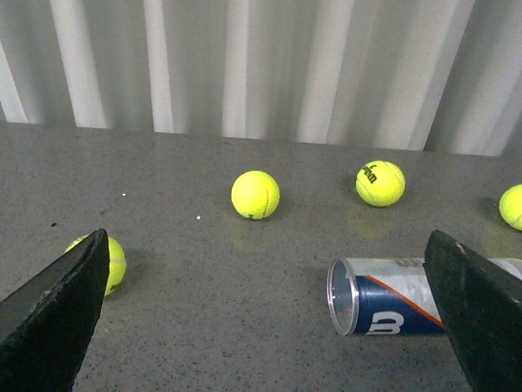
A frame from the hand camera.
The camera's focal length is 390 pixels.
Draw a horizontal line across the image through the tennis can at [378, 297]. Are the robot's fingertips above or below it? The robot's fingertips appear above the tennis can at [378, 297] in the image.
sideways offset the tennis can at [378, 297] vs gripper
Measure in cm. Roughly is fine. 12 cm to the right to line up with the tennis can at [378, 297].
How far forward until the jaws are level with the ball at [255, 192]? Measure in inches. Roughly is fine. 14 in or so.
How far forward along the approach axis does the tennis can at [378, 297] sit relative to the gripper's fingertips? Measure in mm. I'd say 144 mm.
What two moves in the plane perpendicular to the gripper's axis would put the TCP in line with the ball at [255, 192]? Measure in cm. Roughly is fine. Aligning the claw with the ball at [255, 192] in the gripper's frame takes 3 cm to the right and 23 cm down.
